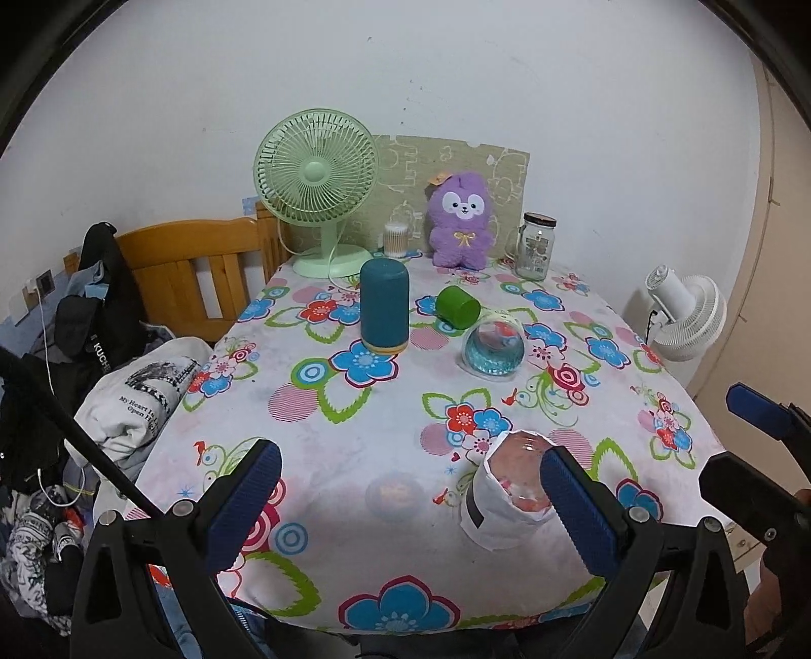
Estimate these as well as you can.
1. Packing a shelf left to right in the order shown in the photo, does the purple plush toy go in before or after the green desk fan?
After.
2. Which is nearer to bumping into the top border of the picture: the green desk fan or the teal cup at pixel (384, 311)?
The green desk fan.
